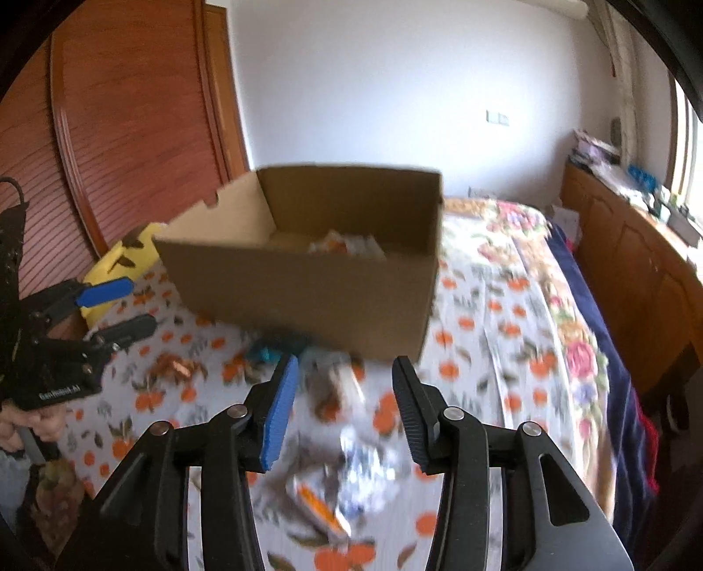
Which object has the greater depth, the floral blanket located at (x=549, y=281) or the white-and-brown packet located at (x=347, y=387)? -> the floral blanket
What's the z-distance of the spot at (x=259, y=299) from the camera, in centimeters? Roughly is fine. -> 25 centimeters
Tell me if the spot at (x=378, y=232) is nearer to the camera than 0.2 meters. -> no
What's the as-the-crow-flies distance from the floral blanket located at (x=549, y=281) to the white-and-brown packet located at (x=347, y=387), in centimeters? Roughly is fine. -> 79 centimeters
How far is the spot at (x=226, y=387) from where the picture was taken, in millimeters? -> 241 millimeters
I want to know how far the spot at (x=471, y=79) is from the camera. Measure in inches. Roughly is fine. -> 48 inches
